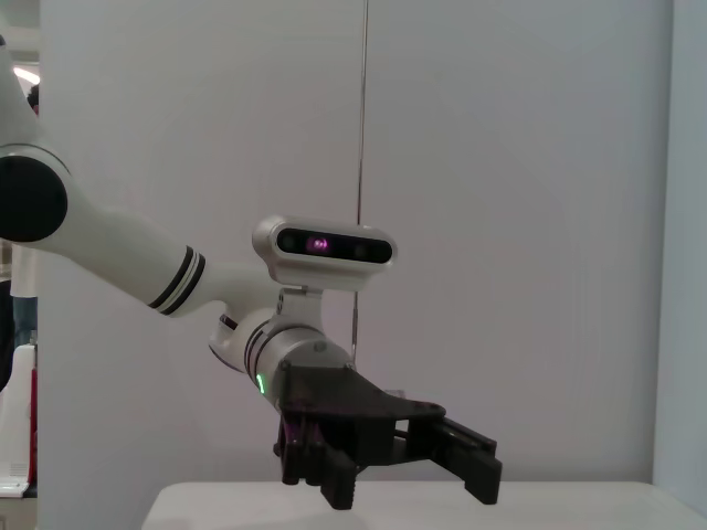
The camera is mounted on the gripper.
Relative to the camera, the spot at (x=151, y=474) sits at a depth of 0.773 m.
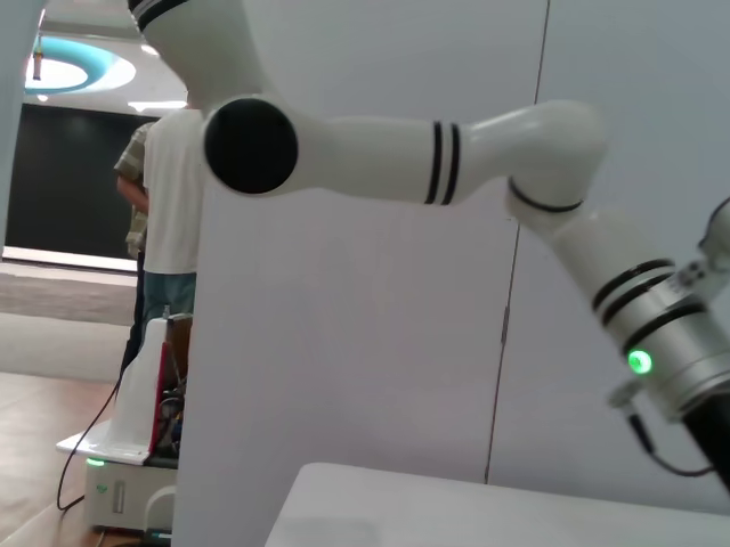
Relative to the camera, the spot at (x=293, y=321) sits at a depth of 0.795 m.
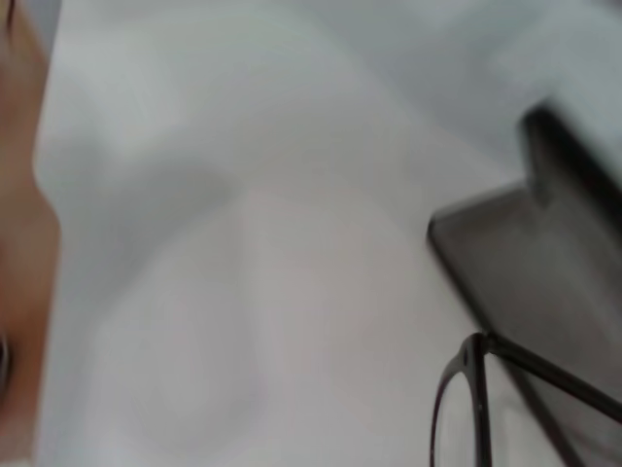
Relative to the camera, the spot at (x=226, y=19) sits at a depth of 0.415 m.
